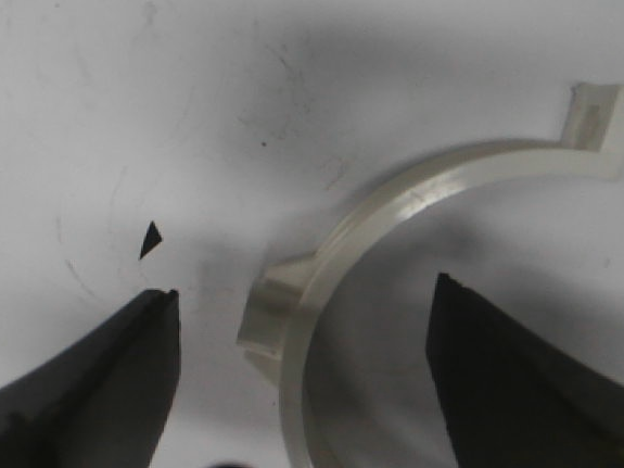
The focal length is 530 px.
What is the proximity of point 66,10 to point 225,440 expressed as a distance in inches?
4.91

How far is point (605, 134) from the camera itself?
136 mm

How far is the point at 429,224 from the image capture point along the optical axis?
0.142 metres

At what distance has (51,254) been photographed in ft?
0.482

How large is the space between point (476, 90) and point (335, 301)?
0.067 meters

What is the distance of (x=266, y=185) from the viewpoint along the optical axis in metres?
0.141

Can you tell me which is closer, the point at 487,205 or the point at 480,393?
the point at 480,393

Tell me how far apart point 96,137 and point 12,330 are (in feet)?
0.198

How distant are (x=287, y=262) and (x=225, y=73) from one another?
2.08 inches

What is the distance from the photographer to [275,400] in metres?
0.155

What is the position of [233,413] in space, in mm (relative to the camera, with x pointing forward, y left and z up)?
(155, 22, -51)

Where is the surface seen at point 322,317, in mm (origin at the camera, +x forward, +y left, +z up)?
(149, -3, -23)

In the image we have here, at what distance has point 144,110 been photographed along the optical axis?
5.44 inches

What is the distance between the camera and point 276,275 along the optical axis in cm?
14.6

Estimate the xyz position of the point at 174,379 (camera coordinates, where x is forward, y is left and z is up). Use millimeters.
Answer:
(116, 29, -31)

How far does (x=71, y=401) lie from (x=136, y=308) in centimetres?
3.2

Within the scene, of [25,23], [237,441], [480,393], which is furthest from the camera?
[237,441]

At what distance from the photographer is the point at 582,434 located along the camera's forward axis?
7.0 centimetres

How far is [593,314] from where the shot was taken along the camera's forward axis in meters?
0.146

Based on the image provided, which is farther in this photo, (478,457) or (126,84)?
(126,84)

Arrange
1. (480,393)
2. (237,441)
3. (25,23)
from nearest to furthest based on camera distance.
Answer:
(480,393), (25,23), (237,441)

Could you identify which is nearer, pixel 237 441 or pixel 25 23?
pixel 25 23

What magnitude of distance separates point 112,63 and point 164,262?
54 millimetres
